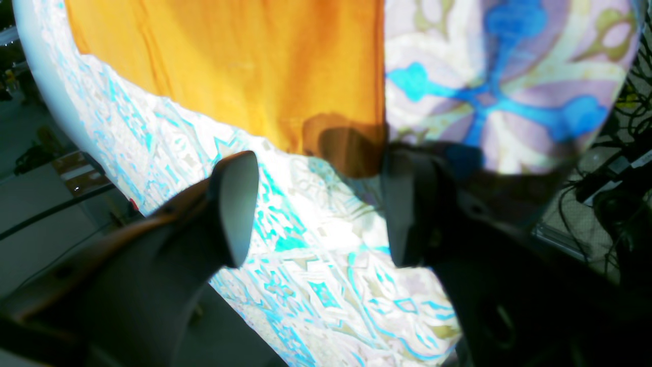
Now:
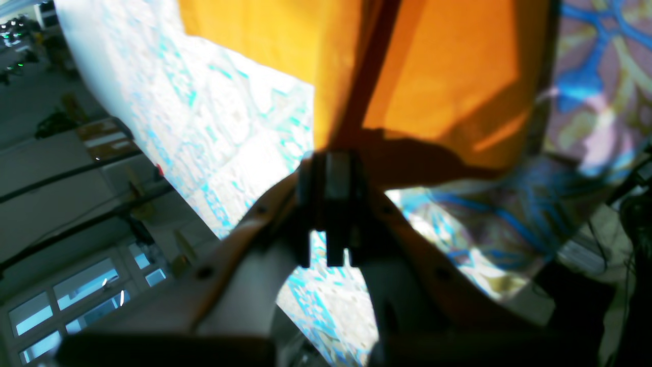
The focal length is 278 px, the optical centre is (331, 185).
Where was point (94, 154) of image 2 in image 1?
[72, 186]
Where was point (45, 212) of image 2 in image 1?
[24, 252]
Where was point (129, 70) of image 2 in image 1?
[89, 110]
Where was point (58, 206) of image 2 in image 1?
[38, 244]
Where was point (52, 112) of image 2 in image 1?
[29, 146]
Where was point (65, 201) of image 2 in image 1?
[45, 237]
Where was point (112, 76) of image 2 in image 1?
[76, 115]
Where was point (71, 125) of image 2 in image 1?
[48, 158]
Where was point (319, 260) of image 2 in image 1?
[288, 299]
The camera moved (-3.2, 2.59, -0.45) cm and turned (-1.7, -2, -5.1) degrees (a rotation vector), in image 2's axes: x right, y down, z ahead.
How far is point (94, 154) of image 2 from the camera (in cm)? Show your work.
Match in image 1: (72, 186)
Lens distortion: small
Corrected for the turn = (72, 186) rotated by (1.7, 2, 5.1) degrees = (90, 156)
Disparity in x = 90 - 94 = -4 px, too small to triangulate
Depth: about 264.4 cm
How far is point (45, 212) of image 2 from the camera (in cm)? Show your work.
Match in image 1: (24, 252)
Lens distortion: too large to triangulate
Depth: about 237.5 cm
